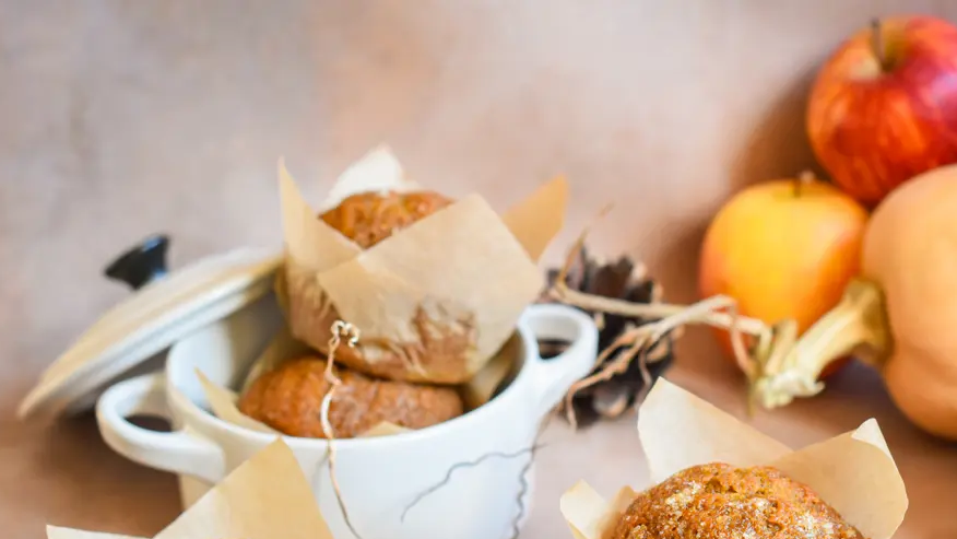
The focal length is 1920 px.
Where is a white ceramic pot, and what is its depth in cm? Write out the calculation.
Position in the image: (376, 477)
Opposite edges: (96, 413), (527, 463)
Size in the image = √((527 − 96)² + (463 − 413)²) = 434 px
True size ≈ 12.9 cm
Distance from the camera = focal length × true size / size in the image = 1920 × 12.9 / 434 = 57.1 cm
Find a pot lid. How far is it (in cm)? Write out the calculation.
Position in the image: (149, 318)
Opposite edges: (18, 407), (264, 248)
Size in the image = √((264 − 18)² + (407 − 248)²) = 293 px
True size ≈ 9.1 cm
Distance from the camera = focal length × true size / size in the image = 1920 × 9.1 / 293 = 59.6 cm
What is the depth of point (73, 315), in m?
0.759
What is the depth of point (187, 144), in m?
0.758
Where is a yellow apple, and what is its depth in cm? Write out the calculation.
Position in the image: (783, 249)
Opposite edges: (699, 284), (867, 215)
Size in the image = √((867 − 699)² + (284 − 215)²) = 182 px
True size ≈ 6.6 cm
Distance from the camera = focal length × true size / size in the image = 1920 × 6.6 / 182 = 69.6 cm
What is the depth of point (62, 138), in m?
0.753
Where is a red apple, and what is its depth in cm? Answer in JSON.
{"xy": [902, 105], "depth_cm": 69.2}
